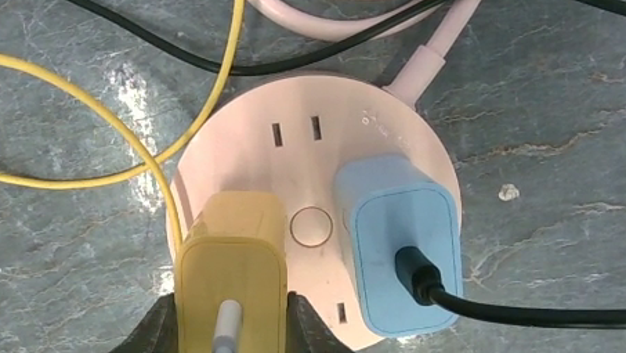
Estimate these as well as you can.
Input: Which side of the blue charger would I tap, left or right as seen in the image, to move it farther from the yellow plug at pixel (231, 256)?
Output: Left
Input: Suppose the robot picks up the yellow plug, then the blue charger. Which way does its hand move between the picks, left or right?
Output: Right
